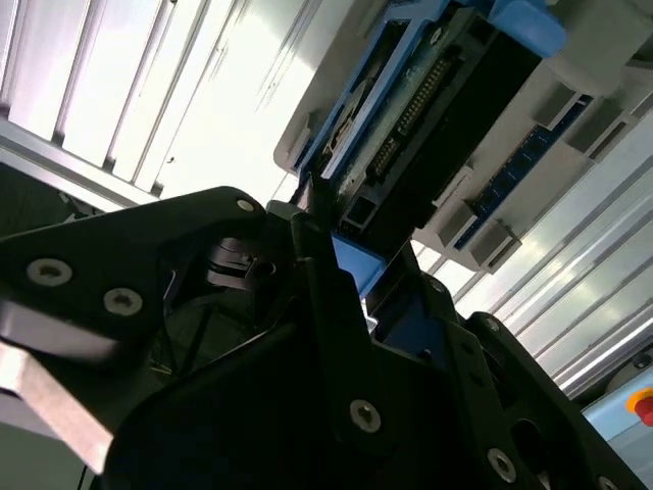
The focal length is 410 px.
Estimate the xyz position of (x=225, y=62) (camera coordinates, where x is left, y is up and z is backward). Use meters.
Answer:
(0.069, 0.126, -0.281)

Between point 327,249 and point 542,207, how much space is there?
0.283m

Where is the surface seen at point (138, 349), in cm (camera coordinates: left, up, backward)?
(3.0, -1.7, -6.4)

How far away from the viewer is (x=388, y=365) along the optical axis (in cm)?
8.6

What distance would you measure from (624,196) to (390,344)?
0.317m

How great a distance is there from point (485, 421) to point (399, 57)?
117mm

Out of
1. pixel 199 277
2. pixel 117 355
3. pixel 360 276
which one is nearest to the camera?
pixel 117 355

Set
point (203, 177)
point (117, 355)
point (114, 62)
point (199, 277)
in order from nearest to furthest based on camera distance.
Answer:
point (117, 355) < point (199, 277) < point (114, 62) < point (203, 177)

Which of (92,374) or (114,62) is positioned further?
(114,62)

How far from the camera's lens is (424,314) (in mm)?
110

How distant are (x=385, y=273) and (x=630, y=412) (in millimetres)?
415

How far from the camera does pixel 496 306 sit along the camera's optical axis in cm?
38.7

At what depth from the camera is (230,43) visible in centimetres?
27.5

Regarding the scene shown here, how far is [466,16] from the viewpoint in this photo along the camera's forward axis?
0.343 ft

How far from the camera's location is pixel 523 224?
333mm

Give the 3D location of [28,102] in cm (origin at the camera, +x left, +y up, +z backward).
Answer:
(21.8, 10.4, -29.5)

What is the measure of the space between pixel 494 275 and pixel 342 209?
28.5 cm

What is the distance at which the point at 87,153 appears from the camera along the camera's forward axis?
0.314 meters

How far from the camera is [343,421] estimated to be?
0.061 metres

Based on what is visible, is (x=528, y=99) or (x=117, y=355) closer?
(x=117, y=355)

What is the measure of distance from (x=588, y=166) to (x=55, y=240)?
36.0 cm

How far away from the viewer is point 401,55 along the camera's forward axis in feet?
0.452
